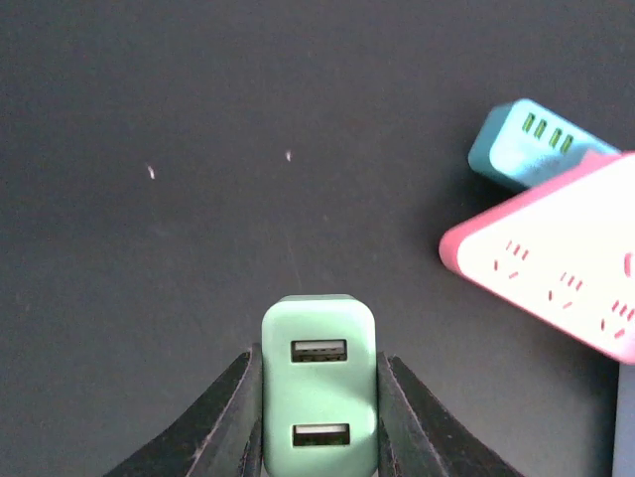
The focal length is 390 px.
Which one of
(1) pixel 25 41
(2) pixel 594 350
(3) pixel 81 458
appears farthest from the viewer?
(2) pixel 594 350

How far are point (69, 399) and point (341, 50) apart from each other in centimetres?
28.0

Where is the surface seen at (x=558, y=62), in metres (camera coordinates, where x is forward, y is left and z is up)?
(0.330, -0.206, 0.154)

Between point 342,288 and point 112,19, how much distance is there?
0.230 meters

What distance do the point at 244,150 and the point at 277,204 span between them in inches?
1.62

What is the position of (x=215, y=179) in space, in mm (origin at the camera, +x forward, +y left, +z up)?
(244, 64, 39)

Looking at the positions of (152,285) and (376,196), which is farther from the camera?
(376,196)

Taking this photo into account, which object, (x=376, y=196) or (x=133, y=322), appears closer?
(x=133, y=322)

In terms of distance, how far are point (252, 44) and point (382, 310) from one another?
0.662 ft

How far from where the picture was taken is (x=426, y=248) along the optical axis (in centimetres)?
26.6

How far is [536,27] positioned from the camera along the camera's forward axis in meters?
0.333

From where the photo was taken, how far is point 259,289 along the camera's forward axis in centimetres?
23.6

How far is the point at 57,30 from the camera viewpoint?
0.241 m

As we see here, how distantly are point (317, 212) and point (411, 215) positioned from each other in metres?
0.066

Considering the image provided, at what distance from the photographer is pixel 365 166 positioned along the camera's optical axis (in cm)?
26.9

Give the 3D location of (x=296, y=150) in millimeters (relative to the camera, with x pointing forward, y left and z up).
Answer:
(259, 15, 60)

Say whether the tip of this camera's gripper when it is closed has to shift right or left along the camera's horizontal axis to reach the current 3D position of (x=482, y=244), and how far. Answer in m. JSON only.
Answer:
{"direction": "right", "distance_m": 0.100}

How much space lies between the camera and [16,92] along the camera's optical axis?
0.750ft

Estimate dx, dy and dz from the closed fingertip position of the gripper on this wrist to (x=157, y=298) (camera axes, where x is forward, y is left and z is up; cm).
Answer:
(12.6, 9.3, 0.0)

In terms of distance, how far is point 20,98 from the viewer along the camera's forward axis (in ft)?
0.749

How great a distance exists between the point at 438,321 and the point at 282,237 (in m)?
0.116

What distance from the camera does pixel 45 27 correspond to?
0.240 m

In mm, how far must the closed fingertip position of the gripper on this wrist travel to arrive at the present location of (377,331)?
157

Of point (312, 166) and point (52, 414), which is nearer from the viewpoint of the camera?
point (52, 414)

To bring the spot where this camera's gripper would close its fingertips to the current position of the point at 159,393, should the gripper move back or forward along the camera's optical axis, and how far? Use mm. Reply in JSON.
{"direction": "forward", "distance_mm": 117}

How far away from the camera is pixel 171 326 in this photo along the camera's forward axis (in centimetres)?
22.0

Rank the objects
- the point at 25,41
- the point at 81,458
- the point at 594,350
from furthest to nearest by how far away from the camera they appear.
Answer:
the point at 594,350 → the point at 25,41 → the point at 81,458
